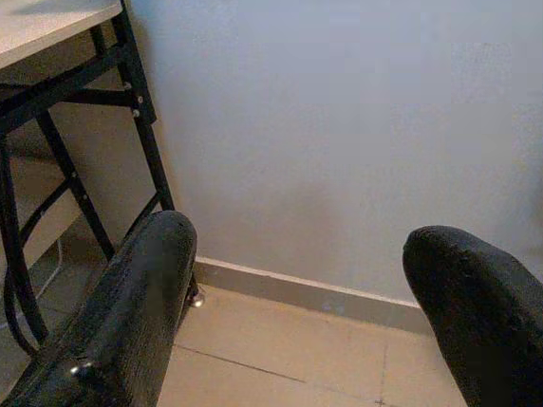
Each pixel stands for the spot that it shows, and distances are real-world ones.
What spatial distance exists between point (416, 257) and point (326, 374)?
808 millimetres

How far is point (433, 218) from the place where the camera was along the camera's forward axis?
26.02 inches

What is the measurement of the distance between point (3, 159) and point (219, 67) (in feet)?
1.059

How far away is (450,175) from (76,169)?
77.9 cm

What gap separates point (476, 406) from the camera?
0.074m

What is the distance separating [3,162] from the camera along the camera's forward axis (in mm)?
429

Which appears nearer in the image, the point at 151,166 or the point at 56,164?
the point at 151,166

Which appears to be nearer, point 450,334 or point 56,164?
point 450,334

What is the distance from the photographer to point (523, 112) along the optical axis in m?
0.515

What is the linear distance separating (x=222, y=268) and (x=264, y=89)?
0.488 m

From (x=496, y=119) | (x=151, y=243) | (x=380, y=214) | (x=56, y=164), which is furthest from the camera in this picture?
(x=56, y=164)

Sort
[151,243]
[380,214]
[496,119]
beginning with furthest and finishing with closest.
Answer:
[380,214], [496,119], [151,243]

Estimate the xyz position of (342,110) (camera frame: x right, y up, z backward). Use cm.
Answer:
(10.7, 14.1, -58.8)

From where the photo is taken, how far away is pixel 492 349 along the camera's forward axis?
0.067 m

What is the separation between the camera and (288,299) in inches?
36.87

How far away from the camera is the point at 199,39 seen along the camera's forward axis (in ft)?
1.904

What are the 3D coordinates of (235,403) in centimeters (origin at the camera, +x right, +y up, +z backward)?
(-7.4, -41.3, -78.9)

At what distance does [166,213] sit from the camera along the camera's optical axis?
97mm

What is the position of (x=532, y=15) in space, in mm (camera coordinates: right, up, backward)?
(299, 216, -447)

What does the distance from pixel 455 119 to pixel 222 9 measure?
36.2 cm

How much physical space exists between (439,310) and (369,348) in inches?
33.04

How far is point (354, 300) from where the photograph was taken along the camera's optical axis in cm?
86.5

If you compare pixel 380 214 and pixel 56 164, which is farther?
pixel 56 164
